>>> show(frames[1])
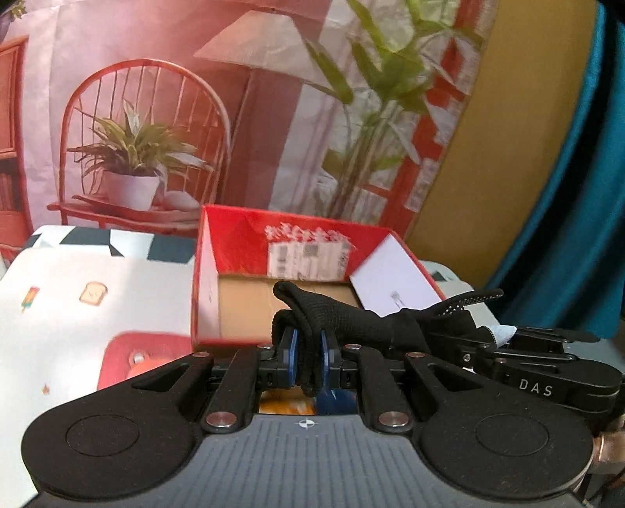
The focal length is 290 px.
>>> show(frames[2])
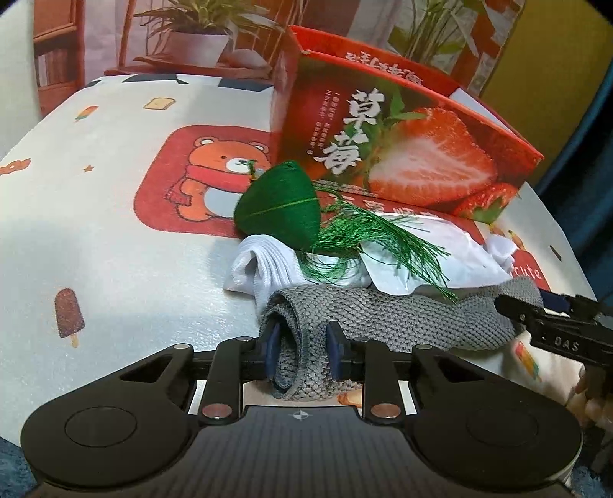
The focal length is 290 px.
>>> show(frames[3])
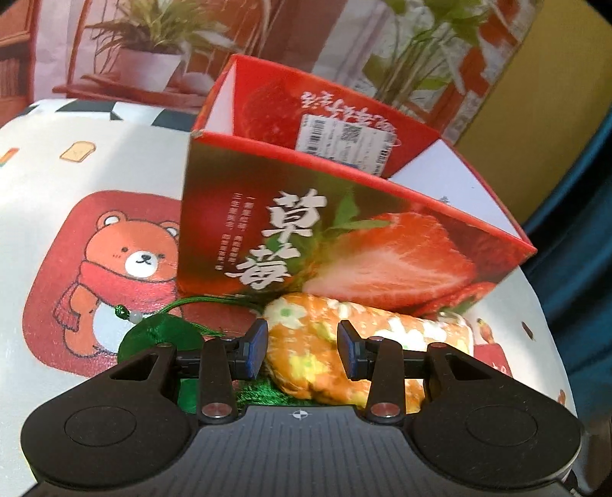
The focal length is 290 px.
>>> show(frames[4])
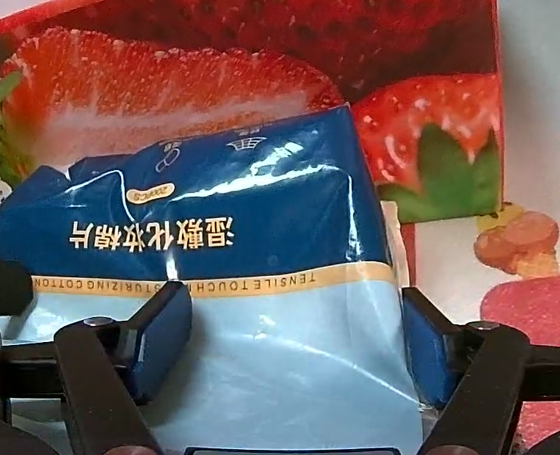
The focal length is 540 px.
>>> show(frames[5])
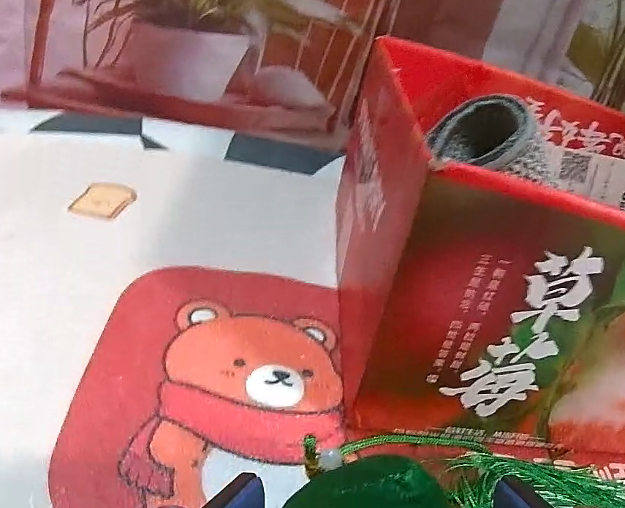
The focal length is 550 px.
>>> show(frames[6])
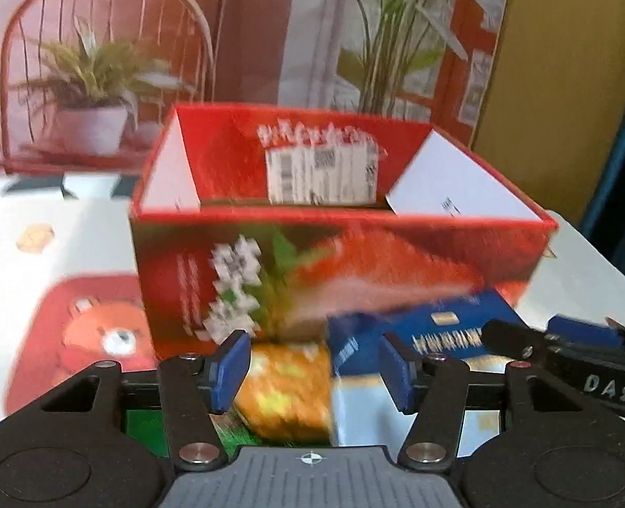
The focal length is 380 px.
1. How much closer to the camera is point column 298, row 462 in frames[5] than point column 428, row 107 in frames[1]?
35.0 centimetres
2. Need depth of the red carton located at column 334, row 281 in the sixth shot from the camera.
24.0 centimetres
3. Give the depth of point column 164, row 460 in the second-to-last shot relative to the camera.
20.1 centimetres
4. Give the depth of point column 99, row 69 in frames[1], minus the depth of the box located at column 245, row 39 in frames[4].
18.4 centimetres
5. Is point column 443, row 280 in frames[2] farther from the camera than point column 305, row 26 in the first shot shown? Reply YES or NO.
NO
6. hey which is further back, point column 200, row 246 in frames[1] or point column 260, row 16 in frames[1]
point column 260, row 16 in frames[1]
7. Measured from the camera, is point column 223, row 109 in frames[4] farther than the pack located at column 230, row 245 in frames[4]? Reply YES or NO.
YES
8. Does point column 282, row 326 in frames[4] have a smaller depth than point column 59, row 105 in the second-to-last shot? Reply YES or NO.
YES
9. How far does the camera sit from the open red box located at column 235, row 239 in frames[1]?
40.8 centimetres
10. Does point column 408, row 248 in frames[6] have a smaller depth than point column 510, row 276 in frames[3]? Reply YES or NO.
YES
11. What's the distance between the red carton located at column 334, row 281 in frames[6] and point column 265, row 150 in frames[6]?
21.8 centimetres
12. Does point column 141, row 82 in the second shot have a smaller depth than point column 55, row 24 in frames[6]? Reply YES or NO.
YES
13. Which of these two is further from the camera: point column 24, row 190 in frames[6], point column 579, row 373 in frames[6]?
point column 24, row 190 in frames[6]
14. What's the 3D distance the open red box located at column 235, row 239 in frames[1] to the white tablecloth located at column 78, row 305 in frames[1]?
25.5 centimetres
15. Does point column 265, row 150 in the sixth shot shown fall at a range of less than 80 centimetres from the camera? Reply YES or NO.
YES
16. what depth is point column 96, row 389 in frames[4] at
7.5 centimetres
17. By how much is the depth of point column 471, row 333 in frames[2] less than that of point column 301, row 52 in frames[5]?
41.0 centimetres
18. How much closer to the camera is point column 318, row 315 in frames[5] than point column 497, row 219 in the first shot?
35.8 centimetres
